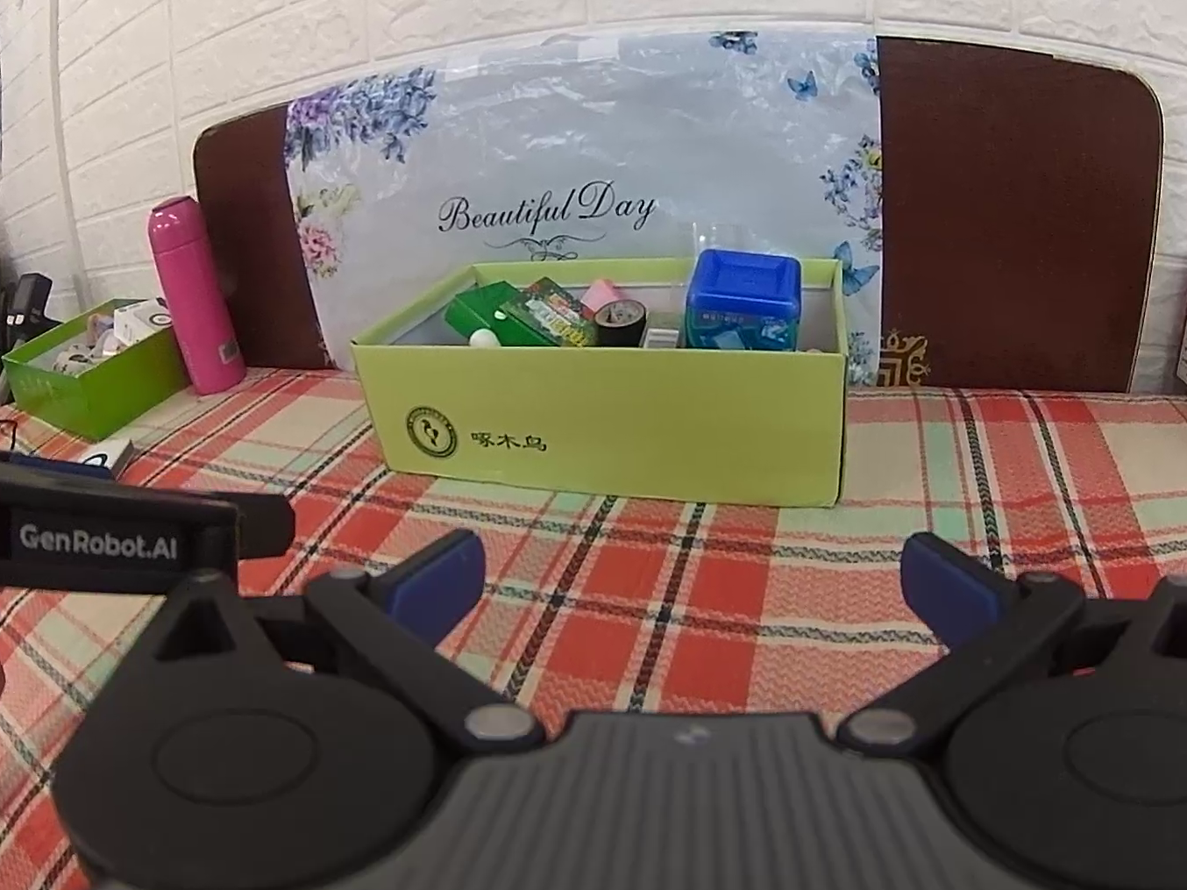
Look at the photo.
Dragging the pink bottle at [179, 242] to the right in the image: away from the centre or toward the centre? toward the centre
Is the pink bottle at [179, 242] closer to the image's right edge than to its left edge? no
